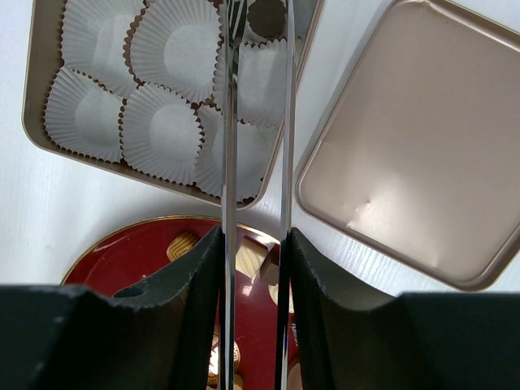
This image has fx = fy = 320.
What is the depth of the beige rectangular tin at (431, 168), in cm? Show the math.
Physical size ≈ 19.2 cm
Opposite edges: (388, 254), (502, 27)
Size in pixels = sqrt((502 - 388)^2 + (254 - 27)^2) = 254 px
Depth = focal length * physical size / size in pixels = 320 * 19.2 / 254 = 24.2 cm
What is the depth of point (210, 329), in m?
0.099
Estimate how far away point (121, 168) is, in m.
0.244
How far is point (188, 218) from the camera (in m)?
0.261
